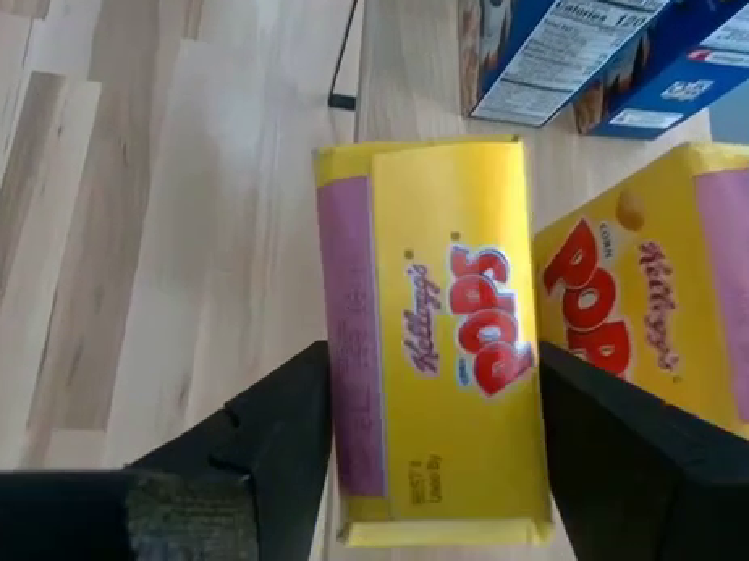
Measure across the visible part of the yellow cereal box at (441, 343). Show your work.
True size ≈ 3.6 cm
Opposite edges: (330, 351), (535, 337)
Apparent size = √((535 − 330)² + (351 − 337)²) = 205 px
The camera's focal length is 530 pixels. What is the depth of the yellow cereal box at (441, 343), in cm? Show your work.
Distance from the camera = focal length × true size ÷ apparent size = 530 × 3.6 ÷ 205 = 9.3 cm
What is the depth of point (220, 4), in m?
0.399
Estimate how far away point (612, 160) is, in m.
0.266
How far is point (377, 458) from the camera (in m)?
0.089
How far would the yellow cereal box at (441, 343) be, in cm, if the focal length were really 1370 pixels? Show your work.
Distance from the camera = focal length × true size ÷ apparent size = 1370 × 3.6 ÷ 205 = 24.1 cm
